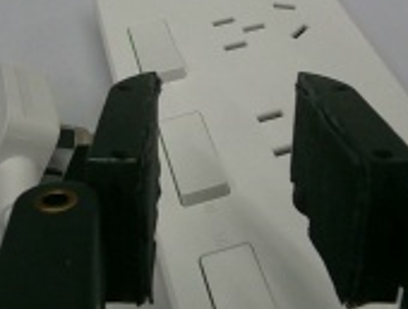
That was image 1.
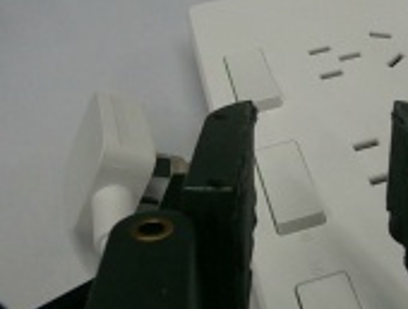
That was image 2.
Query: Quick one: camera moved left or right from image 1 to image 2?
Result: left
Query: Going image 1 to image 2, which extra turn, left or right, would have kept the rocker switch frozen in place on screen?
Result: right
